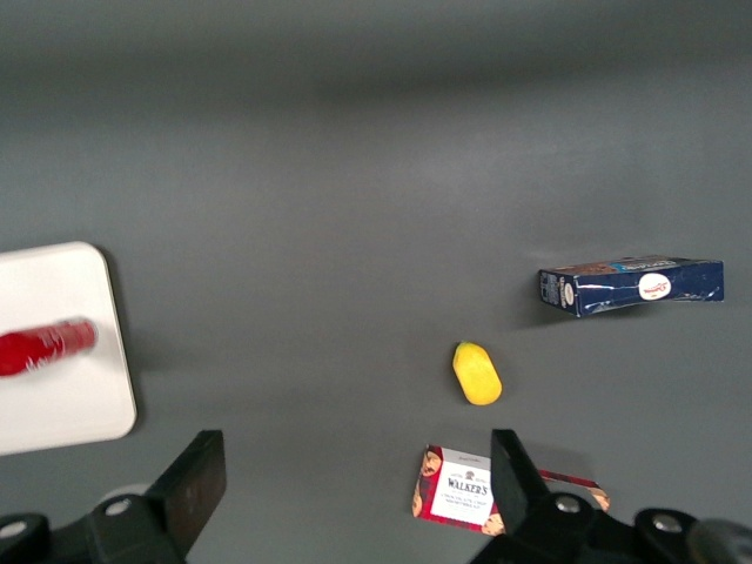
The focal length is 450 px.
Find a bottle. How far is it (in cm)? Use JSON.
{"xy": [27, 349], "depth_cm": 50.3}
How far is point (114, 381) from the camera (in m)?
0.62
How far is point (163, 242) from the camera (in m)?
0.60
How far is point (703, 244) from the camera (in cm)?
58.8
